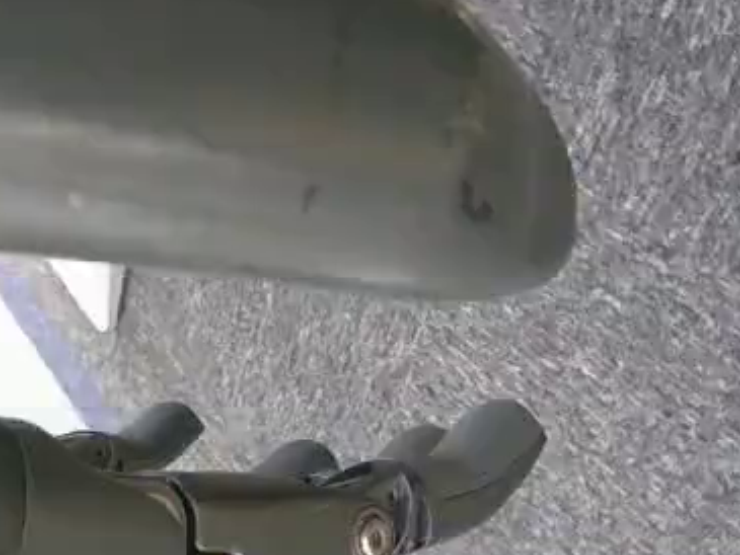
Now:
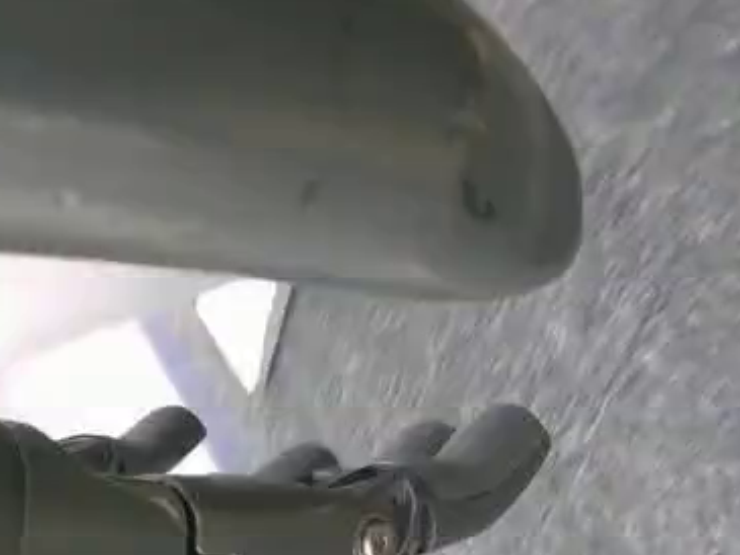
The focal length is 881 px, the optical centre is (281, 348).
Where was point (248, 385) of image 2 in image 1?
[101, 328]
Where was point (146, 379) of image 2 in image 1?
out of view
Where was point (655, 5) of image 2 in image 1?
out of view
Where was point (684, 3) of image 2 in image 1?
out of view
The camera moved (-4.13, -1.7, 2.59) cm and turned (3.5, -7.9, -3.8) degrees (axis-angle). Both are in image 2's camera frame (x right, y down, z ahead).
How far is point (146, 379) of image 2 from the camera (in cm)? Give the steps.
Same point in image 1: out of view, so can't triangulate
Estimated depth ≈ 178.2 cm
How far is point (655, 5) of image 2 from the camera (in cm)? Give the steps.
Same point in image 1: out of view, so can't triangulate
Estimated depth ≈ 69.6 cm
